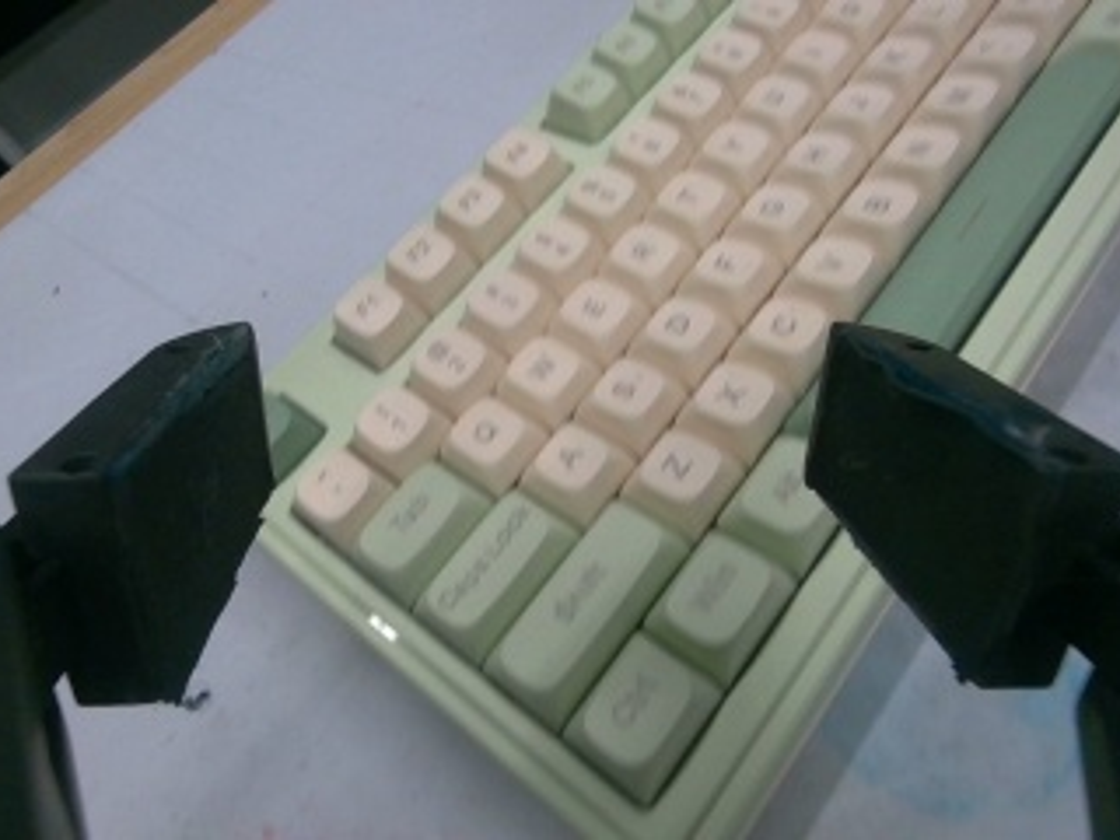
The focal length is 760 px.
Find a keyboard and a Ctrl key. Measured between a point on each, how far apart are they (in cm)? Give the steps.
Keyboard: at (792, 166), depth ≈ 17.5 cm
Ctrl key: at (642, 715), depth ≈ 12.2 cm
Difference across the image ≈ 11.6 cm
Depth difference = 17.5 - 12.2 = 5.3 cm
Total distance = √(difference across the image² + depth difference²) = √(11.6² + 5.3²) = 12.8 cm
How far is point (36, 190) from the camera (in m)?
0.38
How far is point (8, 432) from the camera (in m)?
0.26
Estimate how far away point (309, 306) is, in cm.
24.9
